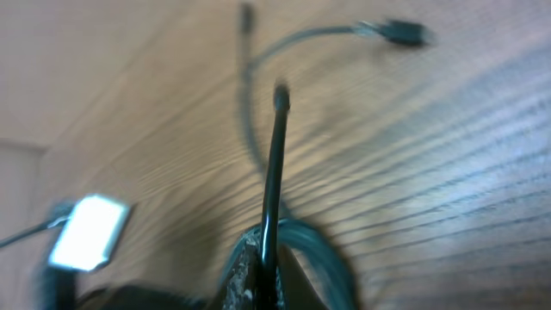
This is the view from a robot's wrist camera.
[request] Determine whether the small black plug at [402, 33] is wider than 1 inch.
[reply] No
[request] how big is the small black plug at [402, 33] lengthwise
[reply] 1.3 inches
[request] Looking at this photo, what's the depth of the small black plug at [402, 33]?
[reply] 6.7 inches
